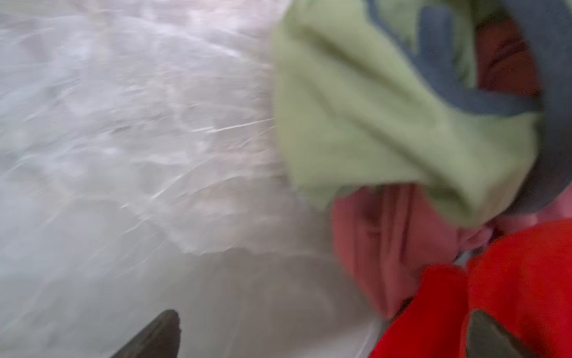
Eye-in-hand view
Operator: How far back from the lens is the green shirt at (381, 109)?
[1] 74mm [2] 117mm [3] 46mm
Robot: 2
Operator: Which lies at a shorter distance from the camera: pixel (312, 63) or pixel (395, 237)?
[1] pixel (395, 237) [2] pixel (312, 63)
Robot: 2
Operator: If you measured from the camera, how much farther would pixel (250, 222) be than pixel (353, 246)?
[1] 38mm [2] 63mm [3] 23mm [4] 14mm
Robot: 1
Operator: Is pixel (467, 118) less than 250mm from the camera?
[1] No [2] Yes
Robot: 2
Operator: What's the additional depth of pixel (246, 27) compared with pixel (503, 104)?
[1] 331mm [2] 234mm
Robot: 2
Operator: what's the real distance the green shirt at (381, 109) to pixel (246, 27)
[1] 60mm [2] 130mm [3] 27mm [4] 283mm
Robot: 4
